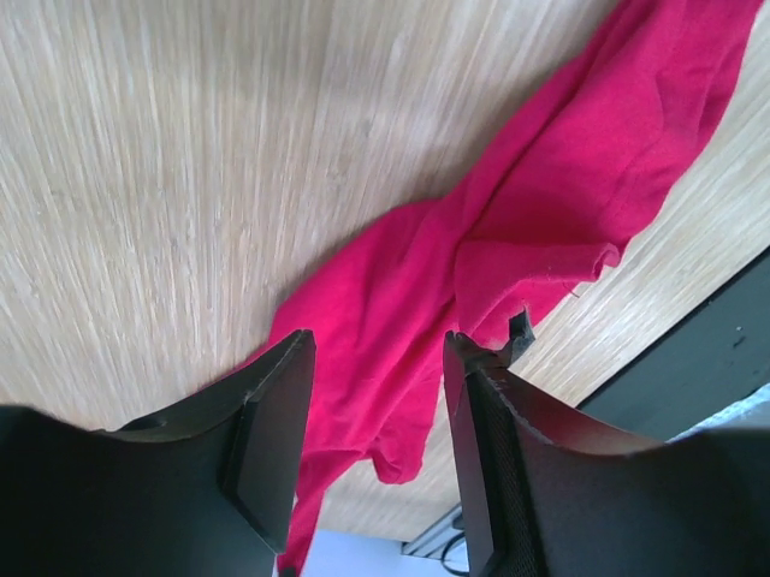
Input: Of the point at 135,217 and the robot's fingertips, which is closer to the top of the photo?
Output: the point at 135,217
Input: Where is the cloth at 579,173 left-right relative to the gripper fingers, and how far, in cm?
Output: right: 9.0 centimetres
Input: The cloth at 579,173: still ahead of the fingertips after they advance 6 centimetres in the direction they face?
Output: yes
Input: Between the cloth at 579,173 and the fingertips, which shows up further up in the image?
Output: the cloth at 579,173
